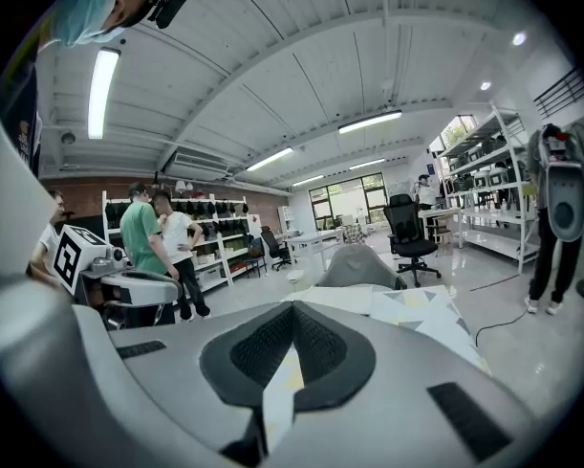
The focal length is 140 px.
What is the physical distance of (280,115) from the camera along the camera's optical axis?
2.09 metres

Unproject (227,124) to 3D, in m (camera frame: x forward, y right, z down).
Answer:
(2.027, -1.142, -1.895)

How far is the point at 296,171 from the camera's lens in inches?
193.14

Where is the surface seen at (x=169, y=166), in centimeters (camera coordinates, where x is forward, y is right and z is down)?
(219.0, -243.0, -132.8)

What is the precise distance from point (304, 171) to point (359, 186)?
6.541ft

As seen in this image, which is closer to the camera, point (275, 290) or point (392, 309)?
point (392, 309)

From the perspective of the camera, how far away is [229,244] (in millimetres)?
3371

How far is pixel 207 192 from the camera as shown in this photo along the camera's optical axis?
11.269ft

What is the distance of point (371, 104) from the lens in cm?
191.5

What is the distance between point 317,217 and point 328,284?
14.233ft

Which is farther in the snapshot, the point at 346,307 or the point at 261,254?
the point at 261,254

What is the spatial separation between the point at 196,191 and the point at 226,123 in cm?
148.6

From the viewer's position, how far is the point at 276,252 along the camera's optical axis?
3.53 meters

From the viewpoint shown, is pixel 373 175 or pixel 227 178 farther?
pixel 373 175

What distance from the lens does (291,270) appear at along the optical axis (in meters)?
3.30

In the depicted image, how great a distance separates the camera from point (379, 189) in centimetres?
439.1

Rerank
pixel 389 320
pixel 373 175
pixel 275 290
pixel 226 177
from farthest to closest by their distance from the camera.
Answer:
pixel 373 175 > pixel 226 177 > pixel 275 290 > pixel 389 320

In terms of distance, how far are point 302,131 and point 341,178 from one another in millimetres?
2544

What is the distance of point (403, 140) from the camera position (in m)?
3.22

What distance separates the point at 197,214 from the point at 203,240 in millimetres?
535

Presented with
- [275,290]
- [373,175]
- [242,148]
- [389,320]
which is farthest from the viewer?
[373,175]

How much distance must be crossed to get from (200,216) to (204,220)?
0.399 feet

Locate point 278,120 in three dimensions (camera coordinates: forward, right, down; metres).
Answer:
(2.192, -0.248, -2.058)
